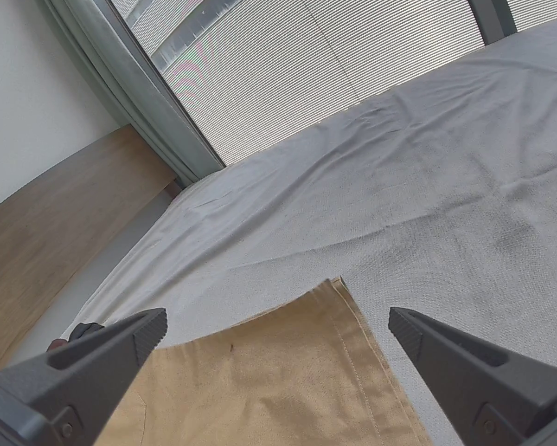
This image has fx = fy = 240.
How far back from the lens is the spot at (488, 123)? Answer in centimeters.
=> 27.6
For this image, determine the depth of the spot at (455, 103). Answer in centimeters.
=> 37.4
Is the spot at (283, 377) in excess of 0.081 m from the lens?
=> yep
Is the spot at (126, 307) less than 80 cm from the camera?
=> yep
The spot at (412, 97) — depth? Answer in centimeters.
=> 51.5
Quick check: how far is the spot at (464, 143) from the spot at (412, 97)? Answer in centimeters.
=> 31.9
